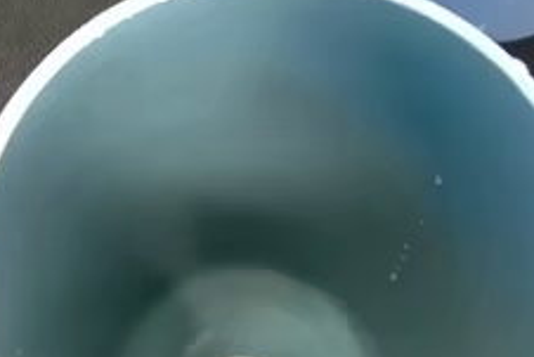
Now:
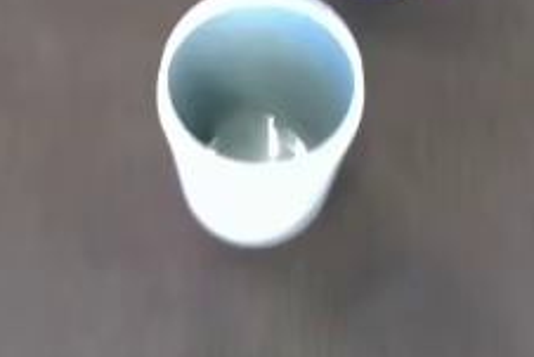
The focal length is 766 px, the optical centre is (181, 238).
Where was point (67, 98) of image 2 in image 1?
out of view
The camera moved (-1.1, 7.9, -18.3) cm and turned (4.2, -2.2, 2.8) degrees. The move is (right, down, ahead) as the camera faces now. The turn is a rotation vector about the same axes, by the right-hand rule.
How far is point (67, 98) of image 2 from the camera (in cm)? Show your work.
Match in image 1: out of view, so can't triangulate
Depth by eye ≈ 38.2 cm
